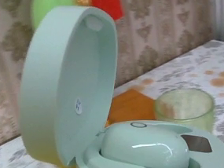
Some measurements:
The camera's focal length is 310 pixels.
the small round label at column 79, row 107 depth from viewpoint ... 8.7 cm.
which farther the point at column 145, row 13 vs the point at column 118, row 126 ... The point at column 145, row 13.
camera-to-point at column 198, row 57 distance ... 76.9 cm.
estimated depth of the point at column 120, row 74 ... 71.3 cm.
